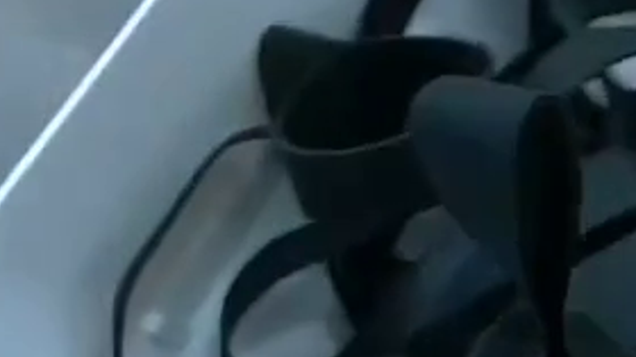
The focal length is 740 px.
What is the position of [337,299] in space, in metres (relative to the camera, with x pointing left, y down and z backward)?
(-0.005, 0.027, -0.169)

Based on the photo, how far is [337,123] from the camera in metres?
0.160

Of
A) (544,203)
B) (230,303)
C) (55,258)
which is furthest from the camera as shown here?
(230,303)

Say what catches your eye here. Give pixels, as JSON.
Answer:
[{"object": "black rubber band", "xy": [489, 167]}]

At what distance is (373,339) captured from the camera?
0.158 metres

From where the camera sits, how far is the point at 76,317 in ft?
0.493

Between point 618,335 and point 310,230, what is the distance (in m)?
0.070

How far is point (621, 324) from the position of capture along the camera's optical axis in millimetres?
125

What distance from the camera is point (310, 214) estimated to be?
15.9 cm

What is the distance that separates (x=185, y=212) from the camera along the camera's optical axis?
16.7 cm

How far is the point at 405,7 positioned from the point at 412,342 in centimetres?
10.0

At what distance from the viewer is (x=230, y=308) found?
0.550 feet

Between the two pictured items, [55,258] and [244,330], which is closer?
[55,258]

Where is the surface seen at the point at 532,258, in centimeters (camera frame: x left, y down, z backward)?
(-3.1, 1.1, -10.3)

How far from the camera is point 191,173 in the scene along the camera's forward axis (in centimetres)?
16.8

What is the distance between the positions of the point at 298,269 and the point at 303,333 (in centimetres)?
1.5

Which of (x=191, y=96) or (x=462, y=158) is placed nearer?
(x=462, y=158)
